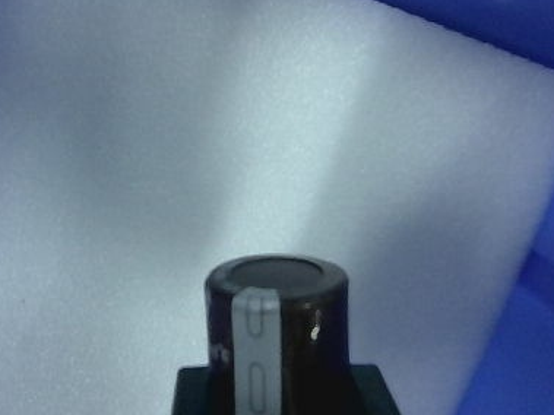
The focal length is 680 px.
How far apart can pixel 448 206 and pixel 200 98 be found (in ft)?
0.316

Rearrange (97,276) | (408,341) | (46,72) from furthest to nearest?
(408,341), (97,276), (46,72)

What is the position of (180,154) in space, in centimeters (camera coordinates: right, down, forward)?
(-3.3, -1.8, 23.1)

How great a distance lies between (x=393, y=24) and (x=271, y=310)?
0.134 metres

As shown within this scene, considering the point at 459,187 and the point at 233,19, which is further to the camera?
the point at 459,187

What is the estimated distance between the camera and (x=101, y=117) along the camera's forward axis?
224 millimetres

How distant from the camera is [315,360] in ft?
0.437

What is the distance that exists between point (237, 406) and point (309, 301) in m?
0.024

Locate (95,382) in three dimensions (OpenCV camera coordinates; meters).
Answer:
(-0.066, 0.064, 0.249)

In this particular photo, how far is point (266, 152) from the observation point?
0.234 meters

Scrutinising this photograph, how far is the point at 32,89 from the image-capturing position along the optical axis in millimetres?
219

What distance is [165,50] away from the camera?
0.724ft

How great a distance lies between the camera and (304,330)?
132 mm

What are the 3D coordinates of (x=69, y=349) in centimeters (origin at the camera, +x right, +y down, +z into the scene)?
(-7.5, 5.2, 24.5)

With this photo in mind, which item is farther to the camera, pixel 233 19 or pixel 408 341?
pixel 408 341

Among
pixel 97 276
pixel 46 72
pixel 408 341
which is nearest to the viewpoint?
pixel 46 72

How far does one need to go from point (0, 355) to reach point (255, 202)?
4.23 inches

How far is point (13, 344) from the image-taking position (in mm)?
242

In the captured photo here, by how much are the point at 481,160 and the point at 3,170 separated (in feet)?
0.547

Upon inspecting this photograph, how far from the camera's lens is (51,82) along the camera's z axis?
21.9cm

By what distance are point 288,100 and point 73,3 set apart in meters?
0.078

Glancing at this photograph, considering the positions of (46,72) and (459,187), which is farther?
(459,187)

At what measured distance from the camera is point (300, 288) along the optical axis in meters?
0.136
